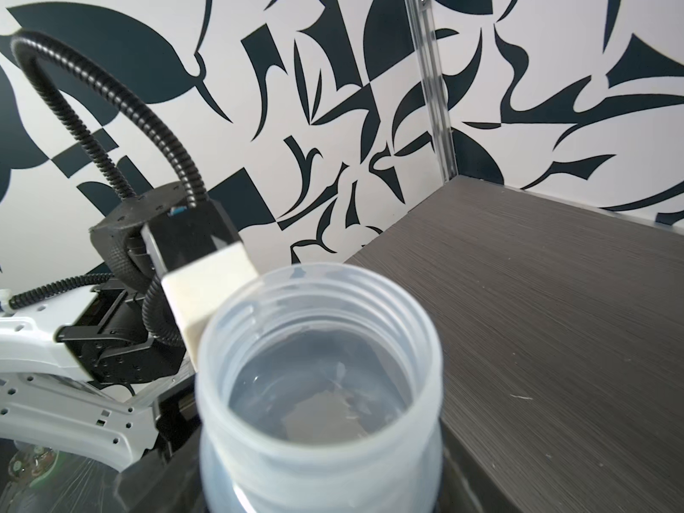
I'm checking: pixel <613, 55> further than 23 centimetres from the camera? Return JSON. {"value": true}
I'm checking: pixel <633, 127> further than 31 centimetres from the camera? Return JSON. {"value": true}
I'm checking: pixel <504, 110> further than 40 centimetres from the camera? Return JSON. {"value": true}
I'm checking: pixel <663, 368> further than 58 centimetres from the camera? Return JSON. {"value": false}
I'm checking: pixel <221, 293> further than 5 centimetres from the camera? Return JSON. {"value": true}
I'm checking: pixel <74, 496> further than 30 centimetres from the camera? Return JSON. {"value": true}
